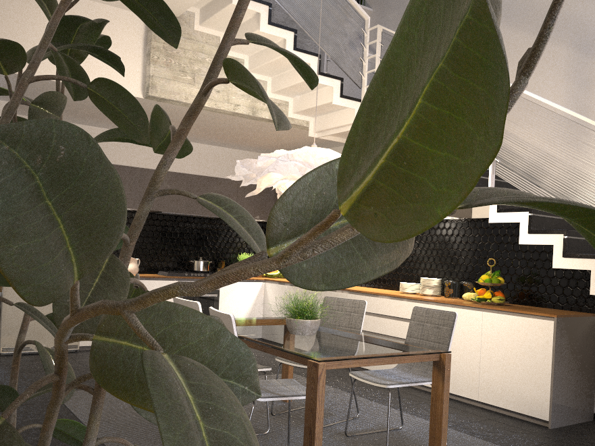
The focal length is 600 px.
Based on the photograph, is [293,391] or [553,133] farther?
[553,133]

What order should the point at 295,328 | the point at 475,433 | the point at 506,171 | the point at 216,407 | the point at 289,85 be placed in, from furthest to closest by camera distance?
1. the point at 289,85
2. the point at 506,171
3. the point at 475,433
4. the point at 295,328
5. the point at 216,407

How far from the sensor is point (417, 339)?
4.26m

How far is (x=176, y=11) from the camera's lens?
5.92 metres

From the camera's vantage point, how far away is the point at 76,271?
0.49 metres

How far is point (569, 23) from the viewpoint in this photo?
213 inches

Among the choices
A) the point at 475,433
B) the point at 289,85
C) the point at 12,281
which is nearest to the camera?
the point at 12,281

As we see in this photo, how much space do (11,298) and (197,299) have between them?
7.27 ft

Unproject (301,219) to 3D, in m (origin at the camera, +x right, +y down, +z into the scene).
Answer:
(0.00, 0.00, 0.49)

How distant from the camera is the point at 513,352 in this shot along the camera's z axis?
192 inches

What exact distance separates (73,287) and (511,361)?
4.93 meters

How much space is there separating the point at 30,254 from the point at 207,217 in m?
8.08

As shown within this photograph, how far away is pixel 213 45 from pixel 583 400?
4.81 meters

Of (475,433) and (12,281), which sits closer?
(12,281)

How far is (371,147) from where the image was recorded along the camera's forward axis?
40 cm

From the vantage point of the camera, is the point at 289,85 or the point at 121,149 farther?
the point at 121,149

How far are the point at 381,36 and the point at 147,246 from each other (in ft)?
13.2

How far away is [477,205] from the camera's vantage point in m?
0.44

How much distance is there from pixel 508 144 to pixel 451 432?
2.25m

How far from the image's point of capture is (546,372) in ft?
15.2

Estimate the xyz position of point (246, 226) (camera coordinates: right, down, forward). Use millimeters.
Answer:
(-70, 5, 820)

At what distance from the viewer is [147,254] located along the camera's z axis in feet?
26.1

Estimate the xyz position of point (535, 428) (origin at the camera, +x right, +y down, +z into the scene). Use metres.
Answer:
(1.85, 1.59, 4.56)
